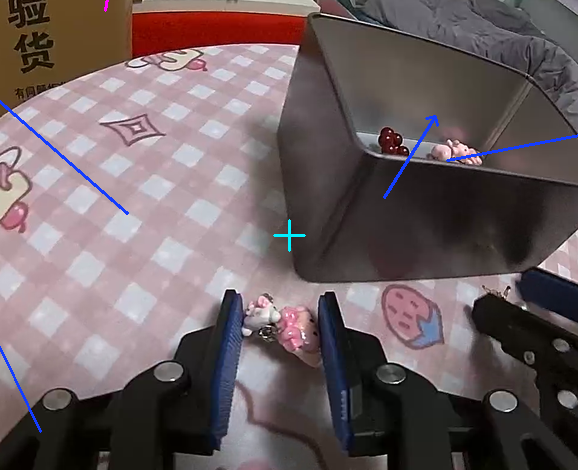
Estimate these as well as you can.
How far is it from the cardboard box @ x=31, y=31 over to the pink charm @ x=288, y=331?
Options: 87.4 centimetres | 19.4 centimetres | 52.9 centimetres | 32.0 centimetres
87.4 centimetres
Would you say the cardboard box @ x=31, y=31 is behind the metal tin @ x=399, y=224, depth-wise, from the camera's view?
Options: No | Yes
Yes
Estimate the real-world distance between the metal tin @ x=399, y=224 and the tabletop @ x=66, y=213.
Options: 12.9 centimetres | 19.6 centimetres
12.9 centimetres
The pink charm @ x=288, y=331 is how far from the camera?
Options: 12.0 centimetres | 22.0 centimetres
12.0 centimetres
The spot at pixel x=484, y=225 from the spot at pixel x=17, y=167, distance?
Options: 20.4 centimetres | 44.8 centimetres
20.4 centimetres
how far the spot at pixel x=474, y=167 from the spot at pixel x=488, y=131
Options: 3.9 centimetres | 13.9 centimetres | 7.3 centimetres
13.9 centimetres
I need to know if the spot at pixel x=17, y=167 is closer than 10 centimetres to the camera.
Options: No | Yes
No
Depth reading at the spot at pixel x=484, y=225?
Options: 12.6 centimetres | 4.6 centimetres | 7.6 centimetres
12.6 centimetres
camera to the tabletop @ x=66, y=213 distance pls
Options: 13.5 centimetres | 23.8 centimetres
13.5 centimetres
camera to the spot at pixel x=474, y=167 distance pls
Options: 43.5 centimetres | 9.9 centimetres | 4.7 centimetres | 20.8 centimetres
9.9 centimetres
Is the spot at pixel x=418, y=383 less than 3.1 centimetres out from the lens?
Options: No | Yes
No
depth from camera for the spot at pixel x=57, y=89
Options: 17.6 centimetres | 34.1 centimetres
17.6 centimetres
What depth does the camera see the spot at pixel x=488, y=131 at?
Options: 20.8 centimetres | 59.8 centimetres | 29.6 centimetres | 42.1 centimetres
20.8 centimetres
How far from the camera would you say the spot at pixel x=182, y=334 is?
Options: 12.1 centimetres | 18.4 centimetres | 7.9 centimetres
12.1 centimetres
